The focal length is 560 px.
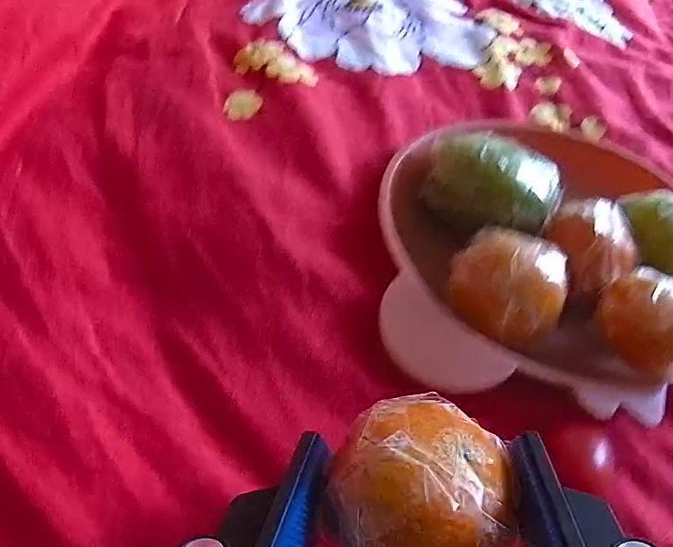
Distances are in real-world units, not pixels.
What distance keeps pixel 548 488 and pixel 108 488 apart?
111 millimetres

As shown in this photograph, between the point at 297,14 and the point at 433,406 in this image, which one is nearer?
the point at 433,406

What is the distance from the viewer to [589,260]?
187mm

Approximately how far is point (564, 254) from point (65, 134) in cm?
21.7

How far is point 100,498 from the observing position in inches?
5.12

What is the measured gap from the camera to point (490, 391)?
0.171 meters

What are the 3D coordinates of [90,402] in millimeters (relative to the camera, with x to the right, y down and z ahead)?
(-75, 36, 152)

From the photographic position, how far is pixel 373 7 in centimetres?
31.2

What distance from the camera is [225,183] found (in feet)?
0.685

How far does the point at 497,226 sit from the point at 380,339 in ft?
0.213

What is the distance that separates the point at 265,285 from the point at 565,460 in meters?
0.112

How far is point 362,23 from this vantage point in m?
0.299

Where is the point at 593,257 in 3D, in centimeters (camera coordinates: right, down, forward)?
(9.3, -0.7, 18.7)

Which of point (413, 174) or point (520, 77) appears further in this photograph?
point (520, 77)

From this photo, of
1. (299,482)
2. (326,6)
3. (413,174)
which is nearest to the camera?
(299,482)

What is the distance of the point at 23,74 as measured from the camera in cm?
23.1

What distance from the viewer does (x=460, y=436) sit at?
10.4 centimetres

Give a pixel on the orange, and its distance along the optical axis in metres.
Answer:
[421, 496], 0.092 metres
